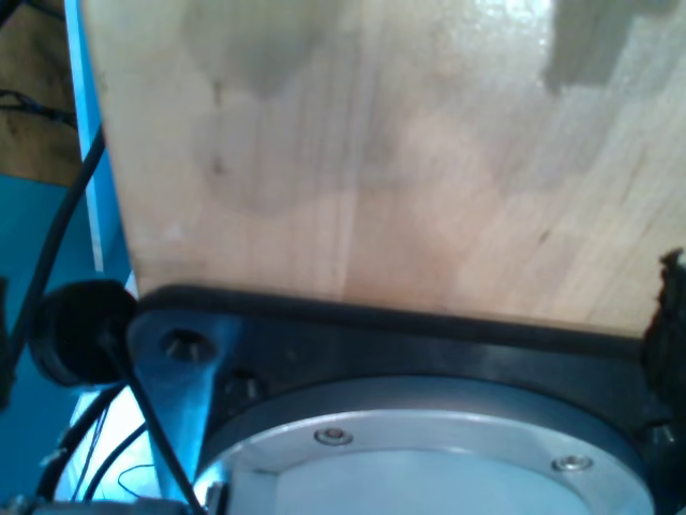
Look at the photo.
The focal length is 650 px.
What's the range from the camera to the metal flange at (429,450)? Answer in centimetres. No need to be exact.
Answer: 14
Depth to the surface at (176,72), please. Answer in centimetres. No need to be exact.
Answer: 10
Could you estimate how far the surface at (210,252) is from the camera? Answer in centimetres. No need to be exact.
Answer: 13
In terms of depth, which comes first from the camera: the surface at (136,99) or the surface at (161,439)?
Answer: surface at (136,99)
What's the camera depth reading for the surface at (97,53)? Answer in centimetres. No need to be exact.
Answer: 10
